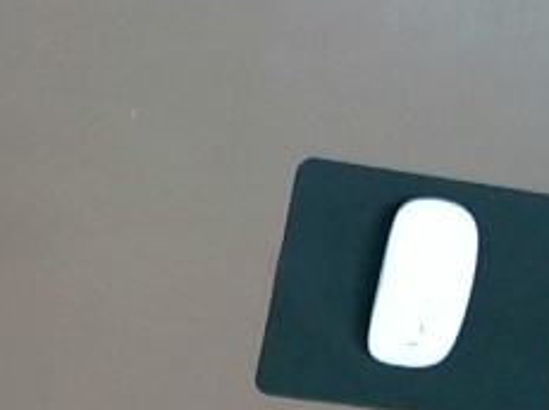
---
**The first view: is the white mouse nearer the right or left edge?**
Right.

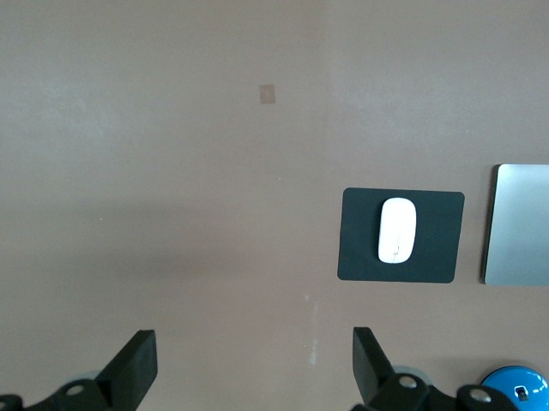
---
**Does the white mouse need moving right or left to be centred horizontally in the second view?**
Left.

